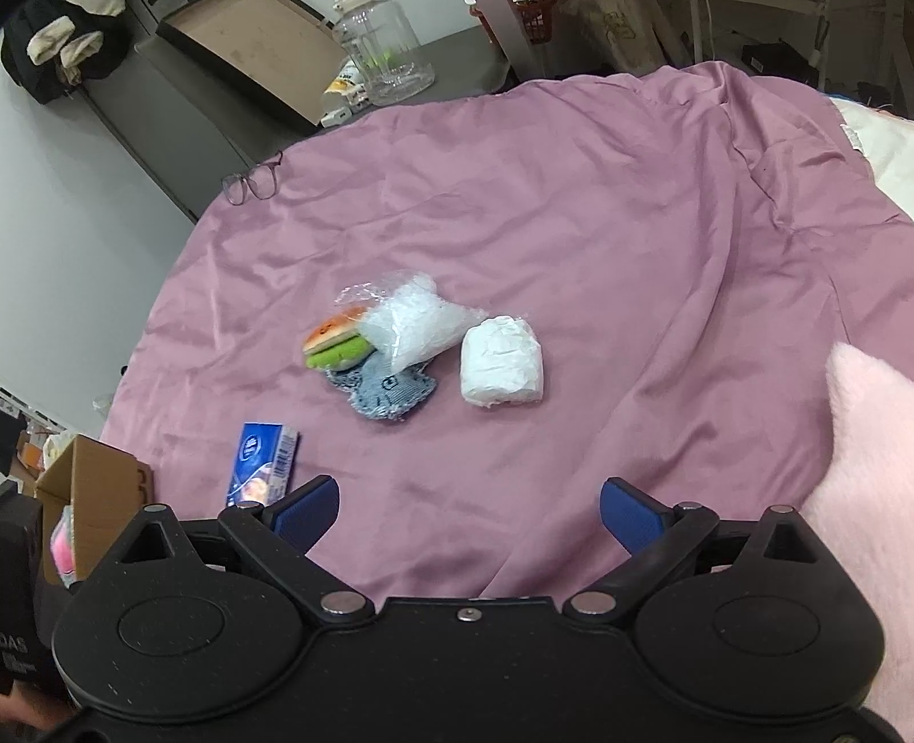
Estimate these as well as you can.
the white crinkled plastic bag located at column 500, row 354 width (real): 4.3 cm
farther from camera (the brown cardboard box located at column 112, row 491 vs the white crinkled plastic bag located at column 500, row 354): The brown cardboard box
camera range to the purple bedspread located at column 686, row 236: 25.1 cm
